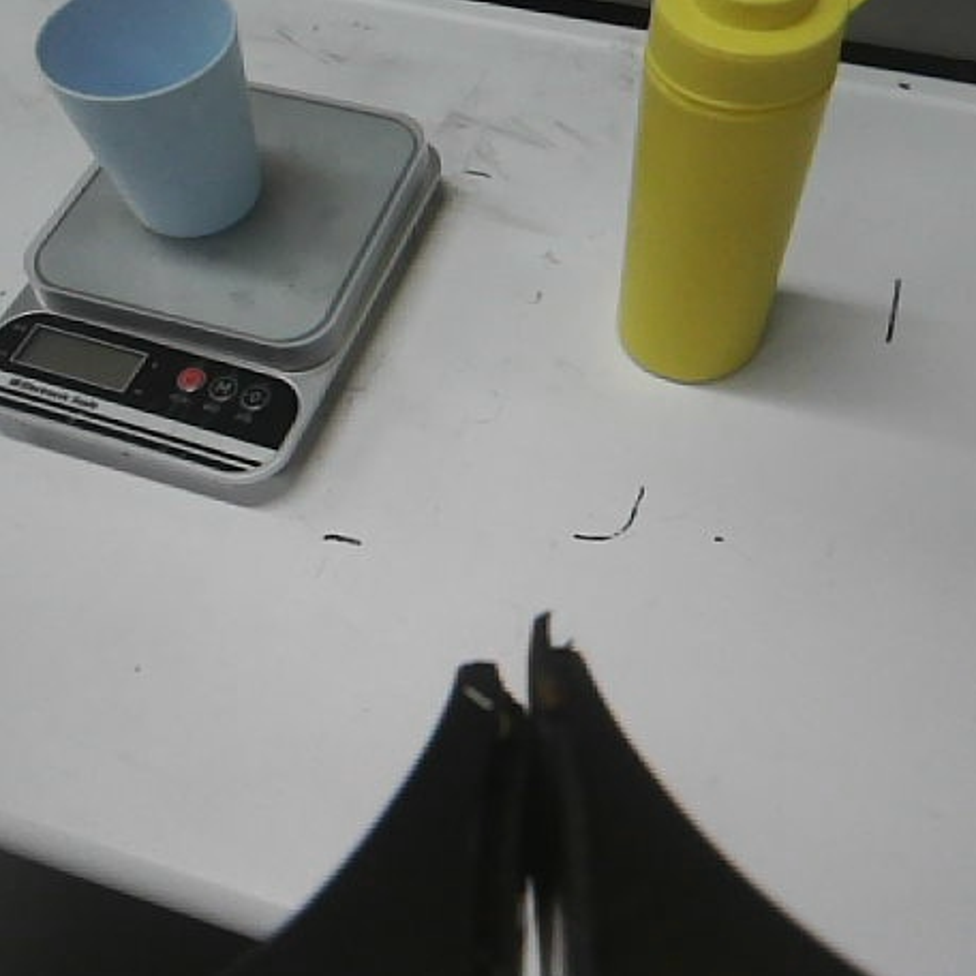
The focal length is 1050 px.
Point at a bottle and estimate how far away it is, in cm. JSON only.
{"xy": [720, 172], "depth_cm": 35.2}
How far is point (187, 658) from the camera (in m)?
0.391
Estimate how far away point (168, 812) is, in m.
0.360
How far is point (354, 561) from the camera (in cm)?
41.2
